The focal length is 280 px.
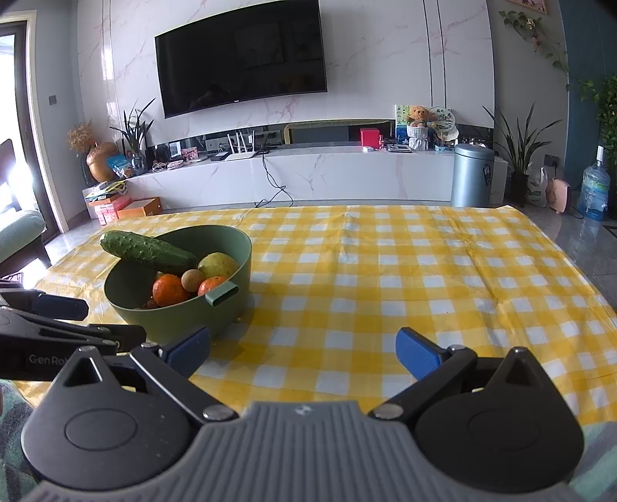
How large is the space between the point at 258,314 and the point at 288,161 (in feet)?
5.085

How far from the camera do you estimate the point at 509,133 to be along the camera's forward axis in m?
1.467

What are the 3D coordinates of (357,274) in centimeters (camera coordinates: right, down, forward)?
(7.6, 2.0, 41.2)

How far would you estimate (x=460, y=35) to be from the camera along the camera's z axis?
1293 millimetres

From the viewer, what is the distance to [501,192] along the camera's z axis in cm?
156.5

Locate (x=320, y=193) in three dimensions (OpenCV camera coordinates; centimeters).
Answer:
(10.3, -42.7, 181.8)

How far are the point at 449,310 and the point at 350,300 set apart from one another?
128 millimetres

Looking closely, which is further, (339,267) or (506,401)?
(339,267)

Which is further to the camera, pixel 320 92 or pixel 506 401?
pixel 320 92

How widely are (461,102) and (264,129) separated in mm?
1417

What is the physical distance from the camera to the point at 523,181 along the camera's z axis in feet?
5.023

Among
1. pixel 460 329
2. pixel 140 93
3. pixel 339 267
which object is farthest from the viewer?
pixel 140 93

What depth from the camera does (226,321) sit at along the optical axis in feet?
1.031

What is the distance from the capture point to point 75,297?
0.414m

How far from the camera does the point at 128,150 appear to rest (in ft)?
6.645

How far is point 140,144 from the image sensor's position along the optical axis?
1.990m

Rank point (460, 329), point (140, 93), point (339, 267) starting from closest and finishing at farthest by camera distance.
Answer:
point (460, 329), point (339, 267), point (140, 93)

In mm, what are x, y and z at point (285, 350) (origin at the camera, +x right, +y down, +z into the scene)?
(-20, 97, 302)

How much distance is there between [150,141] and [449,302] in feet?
8.159

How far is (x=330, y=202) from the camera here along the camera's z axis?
71.12 inches

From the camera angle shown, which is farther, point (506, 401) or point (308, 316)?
point (308, 316)

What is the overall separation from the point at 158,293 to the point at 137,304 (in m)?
0.084

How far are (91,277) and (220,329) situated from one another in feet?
1.226
